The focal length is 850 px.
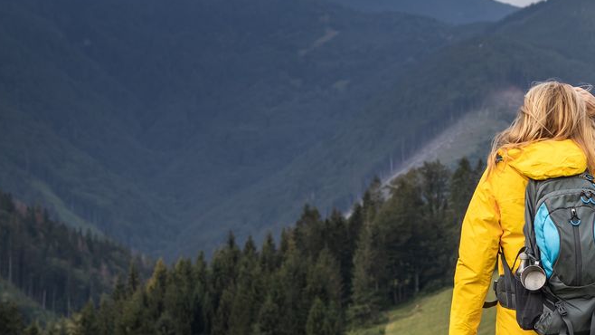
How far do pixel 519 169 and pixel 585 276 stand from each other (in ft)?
2.69

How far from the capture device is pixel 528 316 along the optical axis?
17.9 feet

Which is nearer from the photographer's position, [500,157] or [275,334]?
[500,157]

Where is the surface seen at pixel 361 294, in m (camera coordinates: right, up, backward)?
(6.00, -11.88, -79.50)

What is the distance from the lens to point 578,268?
17.8ft

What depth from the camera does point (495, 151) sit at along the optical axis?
5908mm

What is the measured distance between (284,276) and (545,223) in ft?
226

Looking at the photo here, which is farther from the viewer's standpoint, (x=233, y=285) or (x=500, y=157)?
(x=233, y=285)

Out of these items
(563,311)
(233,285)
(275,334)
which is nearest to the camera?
(563,311)

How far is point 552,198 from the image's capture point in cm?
547

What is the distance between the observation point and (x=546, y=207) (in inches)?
215

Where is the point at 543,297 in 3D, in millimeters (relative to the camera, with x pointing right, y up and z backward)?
(1616, -851, -5498)

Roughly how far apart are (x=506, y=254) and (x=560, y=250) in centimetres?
46

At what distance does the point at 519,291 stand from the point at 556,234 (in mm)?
462

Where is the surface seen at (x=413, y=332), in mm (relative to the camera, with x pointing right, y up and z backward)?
(9314, -13183, -67743)

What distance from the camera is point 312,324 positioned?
6026cm

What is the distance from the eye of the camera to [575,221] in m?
5.43

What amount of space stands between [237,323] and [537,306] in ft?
208

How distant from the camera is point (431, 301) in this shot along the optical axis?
7824 centimetres

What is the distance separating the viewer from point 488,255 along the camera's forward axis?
578cm

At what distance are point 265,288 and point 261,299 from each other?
956 millimetres

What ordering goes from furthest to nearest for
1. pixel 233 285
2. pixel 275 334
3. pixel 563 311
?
pixel 233 285
pixel 275 334
pixel 563 311

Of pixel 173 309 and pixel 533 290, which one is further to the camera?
pixel 173 309
